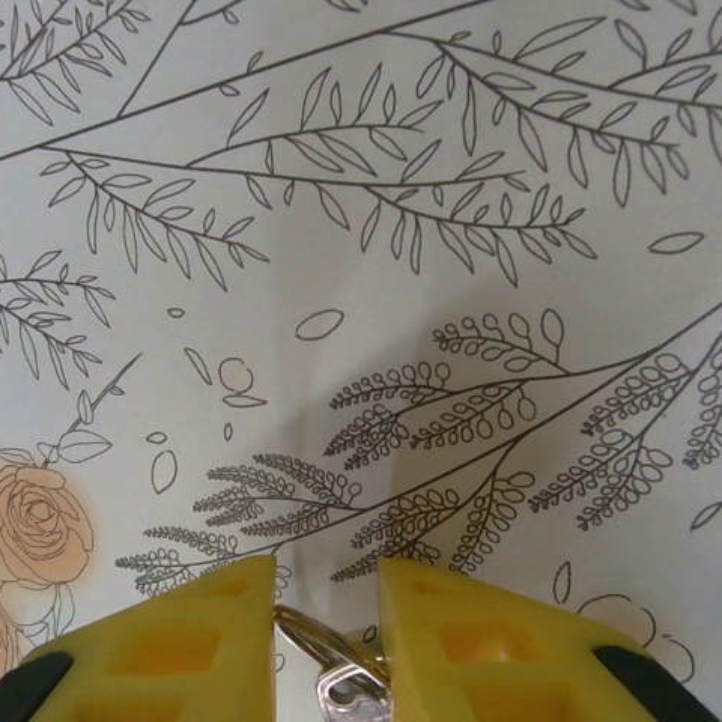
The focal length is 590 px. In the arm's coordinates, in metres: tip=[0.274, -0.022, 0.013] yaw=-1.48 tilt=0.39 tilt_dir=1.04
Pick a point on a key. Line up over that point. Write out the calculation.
Key: at (346, 689)
Where the gripper would land: (337, 572)
Error right in the picture ~ 0.002 m
Error up in the picture ~ -0.022 m
Picture right, in the arm's axes = (cos(yaw), sin(yaw)) = (cos(-1.48), sin(-1.48)) = (0.091, -0.996)
Picture up, in the arm's axes = (-sin(yaw), cos(yaw)) = (0.996, 0.091)
Move = error right * picture right + error up * picture up = 0.002 * (0.091, -0.996) + (-0.022) * (0.996, 0.091) = (-0.022, -0.004) m
Target = tip + move = (0.274, -0.022) + (-0.022, -0.004) = (0.252, -0.026) m
Distance to move = sqrt((-0.022)**2 + (-0.004)**2) = 0.022 m
Lined up before the move (within 0.02 m)? 0.022 >= 0.02, so no
